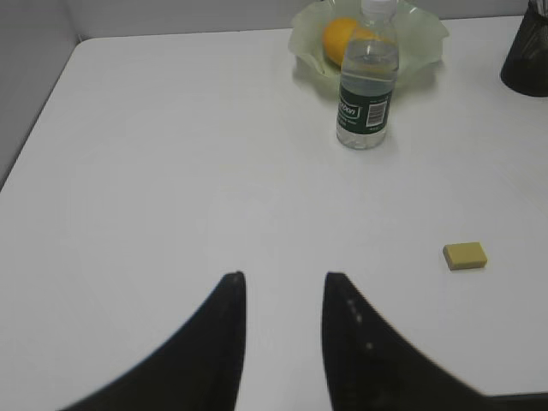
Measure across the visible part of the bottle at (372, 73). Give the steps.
True span ~ 5.7 cm
Edge pixels: (341, 69), (396, 77)
Span in the image = sqrt((396 - 341)**2 + (77 - 69)**2) = 56 px
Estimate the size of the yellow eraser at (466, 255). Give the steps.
True span ~ 3.4 cm
Edge pixels: (445, 257), (484, 254)
Span in the image = sqrt((484 - 445)**2 + (257 - 254)**2) = 39 px
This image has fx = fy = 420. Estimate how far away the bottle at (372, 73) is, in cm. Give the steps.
Distance from the camera = focal length * true span / span in the image = 420 * 5.7 / 56 = 42.8 cm
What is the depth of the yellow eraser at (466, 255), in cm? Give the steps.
Distance from the camera = focal length * true span / span in the image = 420 * 3.4 / 39 = 36.6 cm
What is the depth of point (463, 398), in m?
0.064
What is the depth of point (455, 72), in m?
0.595
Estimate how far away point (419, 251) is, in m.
0.401
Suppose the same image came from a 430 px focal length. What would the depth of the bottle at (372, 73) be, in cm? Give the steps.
Distance from the camera = focal length * true span / span in the image = 430 * 5.7 / 56 = 43.8 cm
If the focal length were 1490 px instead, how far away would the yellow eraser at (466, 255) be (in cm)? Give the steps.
Distance from the camera = focal length * true span / span in the image = 1490 * 3.4 / 39 = 129.9 cm
